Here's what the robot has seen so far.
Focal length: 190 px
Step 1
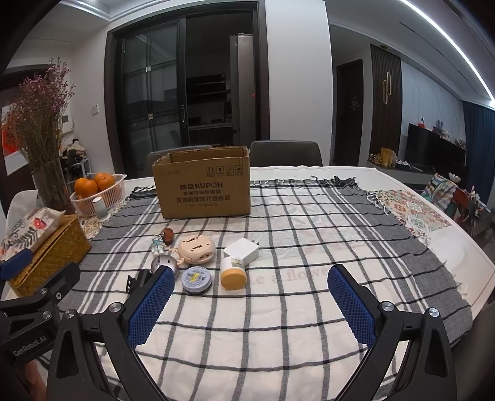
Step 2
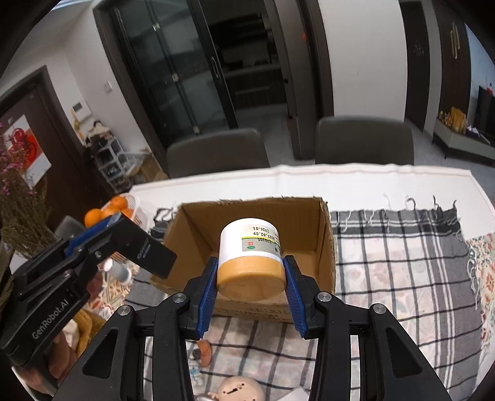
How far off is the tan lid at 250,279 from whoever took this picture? 0.092 m
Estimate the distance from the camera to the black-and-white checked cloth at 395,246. 0.309 m
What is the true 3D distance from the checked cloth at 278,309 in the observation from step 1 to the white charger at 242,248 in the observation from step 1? 0.128 m
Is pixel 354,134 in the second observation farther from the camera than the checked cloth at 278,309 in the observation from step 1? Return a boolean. true
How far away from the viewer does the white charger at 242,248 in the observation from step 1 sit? 0.337 m
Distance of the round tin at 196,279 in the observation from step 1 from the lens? 0.280 m
